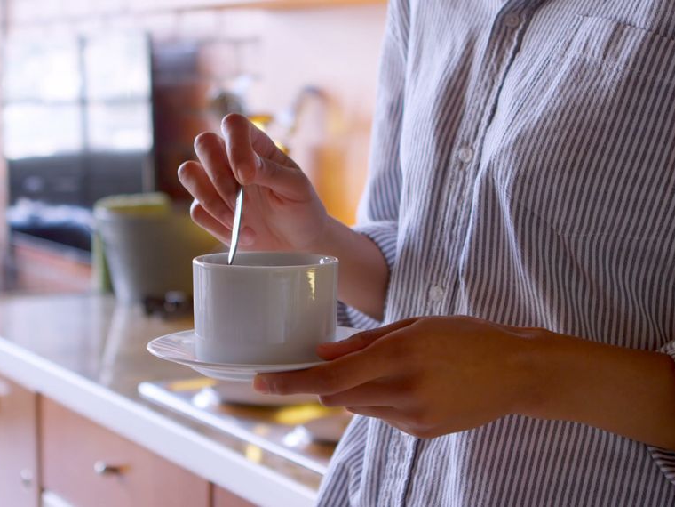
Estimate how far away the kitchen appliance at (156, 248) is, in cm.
203.7
